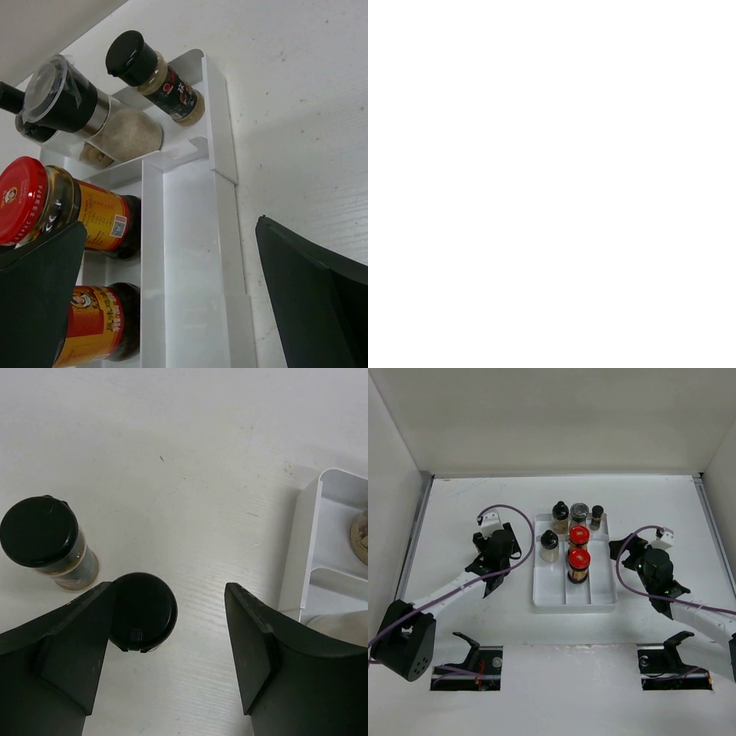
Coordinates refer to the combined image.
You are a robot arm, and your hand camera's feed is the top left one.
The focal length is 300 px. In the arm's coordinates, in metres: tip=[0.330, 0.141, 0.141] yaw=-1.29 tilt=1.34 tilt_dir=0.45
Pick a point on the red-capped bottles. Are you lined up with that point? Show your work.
Red-capped bottles: at (34, 202)
Going straight down, the gripper lands at: (262, 260)
Gap right in the image: about -0.099 m
Gap up in the image: about 0.029 m
Image right, in the arm's axes = (cos(yaw), sin(yaw)) = (cos(-1.29), sin(-1.29)) = (0.277, -0.961)
Image up, in the arm's axes = (-sin(yaw), cos(yaw)) = (0.961, 0.277)
Move = gap right * image right + gap up * image up = -0.099 * (0.277, -0.961) + 0.029 * (0.961, 0.277) = (0.000, 0.103) m
Target = tip + move = (0.330, 0.141) + (0.000, 0.103) = (0.330, 0.244) m
Distance to move = sqrt(0.000^2 + 0.103^2) = 0.103 m
Lined up (within 0.02 m)? 0.103 >= 0.02, so no
